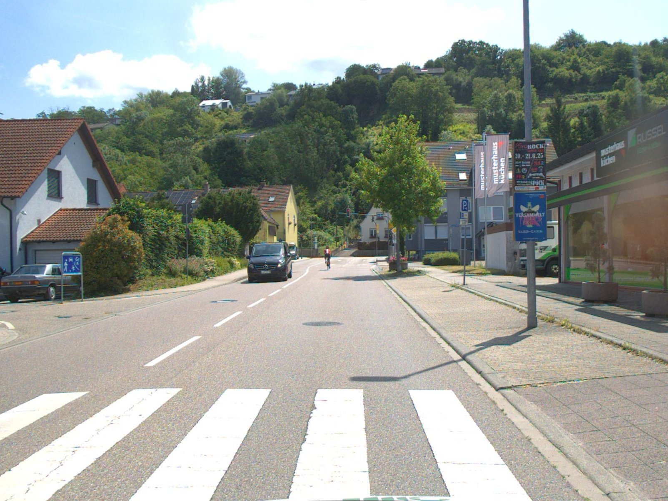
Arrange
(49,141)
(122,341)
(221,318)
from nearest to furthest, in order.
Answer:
(122,341), (221,318), (49,141)

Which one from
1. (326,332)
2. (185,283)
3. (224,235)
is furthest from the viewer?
(224,235)

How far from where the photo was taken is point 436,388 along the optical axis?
7.49 meters

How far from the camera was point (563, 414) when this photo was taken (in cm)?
615

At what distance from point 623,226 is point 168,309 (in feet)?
55.6

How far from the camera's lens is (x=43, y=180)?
3226 cm

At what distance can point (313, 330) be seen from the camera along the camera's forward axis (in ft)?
41.8

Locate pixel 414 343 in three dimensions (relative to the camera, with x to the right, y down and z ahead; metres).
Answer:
(1.33, 1.46, 11.06)

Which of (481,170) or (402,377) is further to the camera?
(481,170)

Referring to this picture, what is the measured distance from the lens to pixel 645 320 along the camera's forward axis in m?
12.0

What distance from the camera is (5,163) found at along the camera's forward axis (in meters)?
31.8

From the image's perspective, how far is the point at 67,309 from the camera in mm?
20084

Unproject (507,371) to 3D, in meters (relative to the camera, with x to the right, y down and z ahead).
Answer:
(2.12, 1.42, 8.21)

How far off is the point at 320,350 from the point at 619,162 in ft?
28.5

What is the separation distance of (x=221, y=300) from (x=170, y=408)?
14107mm

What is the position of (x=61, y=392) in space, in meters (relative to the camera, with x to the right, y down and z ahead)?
(-2.96, 1.48, 7.47)

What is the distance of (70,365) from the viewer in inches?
369

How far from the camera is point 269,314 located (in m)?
15.7

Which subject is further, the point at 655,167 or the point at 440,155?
the point at 440,155

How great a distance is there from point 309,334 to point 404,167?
2499cm

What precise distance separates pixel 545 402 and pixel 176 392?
12.6 feet

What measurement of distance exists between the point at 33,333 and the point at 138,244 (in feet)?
44.0

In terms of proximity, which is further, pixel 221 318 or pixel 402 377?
pixel 221 318
